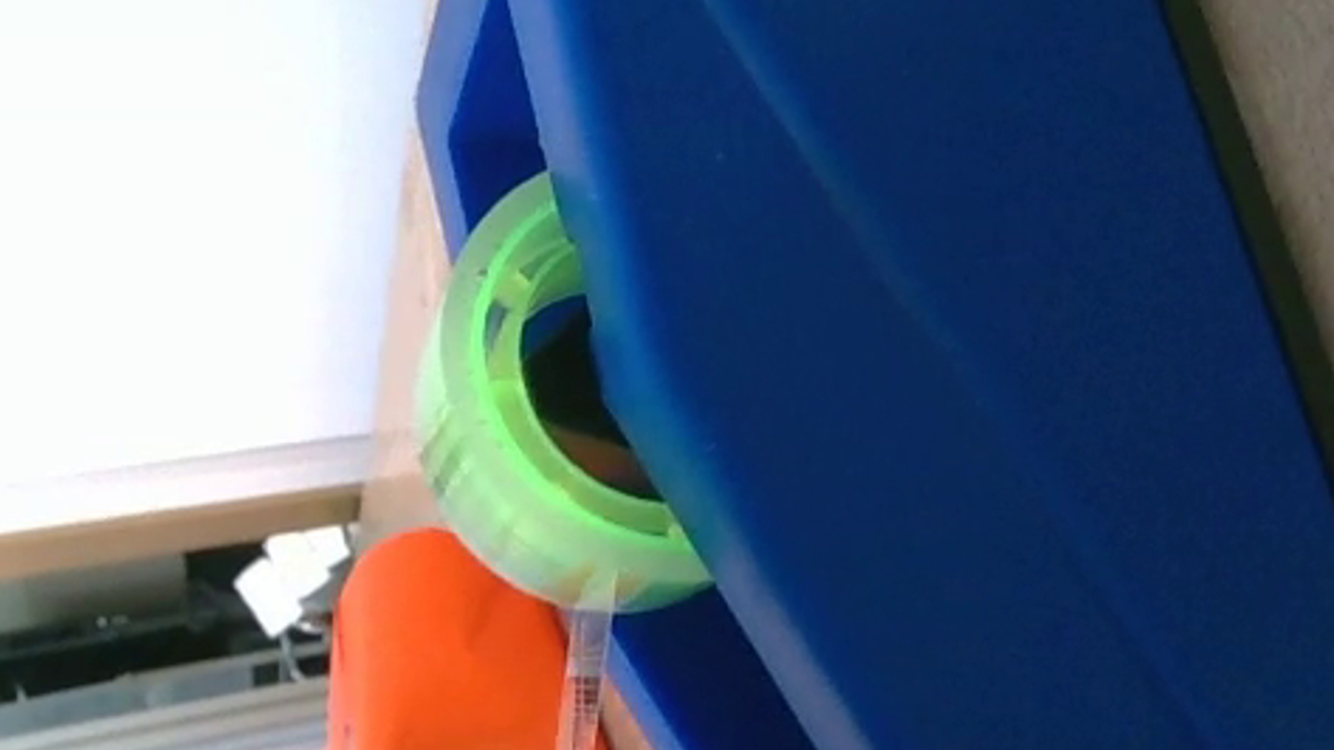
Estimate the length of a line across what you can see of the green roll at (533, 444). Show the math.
True size ~ 3.6 cm
Edge pixels: (458, 258), (604, 616)
Size in pixels = sqrt((604 - 458)**2 + (616 - 258)**2) = 387 px
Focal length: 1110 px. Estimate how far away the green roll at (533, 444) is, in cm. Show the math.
Distance from the camera = focal length * true size / size in pixels = 1110 * 3.6 / 387 = 10.3 cm
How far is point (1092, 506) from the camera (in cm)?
9.1
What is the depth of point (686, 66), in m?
0.092
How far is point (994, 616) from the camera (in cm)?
8.9
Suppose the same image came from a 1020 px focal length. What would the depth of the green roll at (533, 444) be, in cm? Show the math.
Distance from the camera = focal length * true size / size in pixels = 1020 * 3.6 / 387 = 9.5 cm
